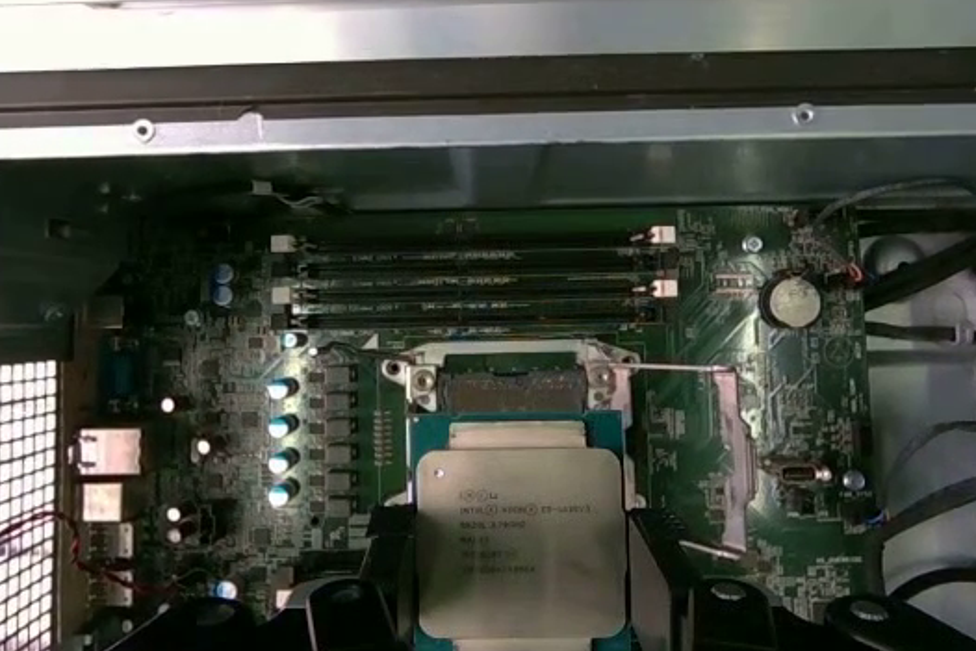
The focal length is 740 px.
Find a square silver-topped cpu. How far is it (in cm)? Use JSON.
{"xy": [522, 527], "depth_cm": 14.8}
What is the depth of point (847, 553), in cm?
28.6
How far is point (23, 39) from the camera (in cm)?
32.9
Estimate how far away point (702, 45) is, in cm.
31.9
